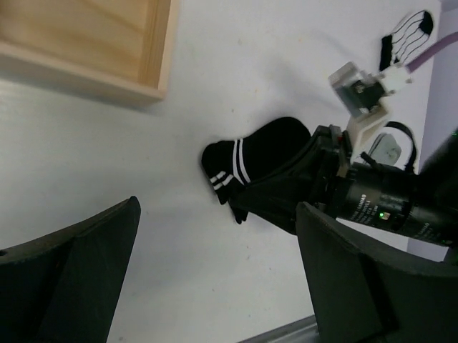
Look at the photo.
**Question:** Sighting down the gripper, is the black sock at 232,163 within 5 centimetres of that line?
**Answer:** No

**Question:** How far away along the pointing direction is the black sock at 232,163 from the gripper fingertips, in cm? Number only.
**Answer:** 12.6

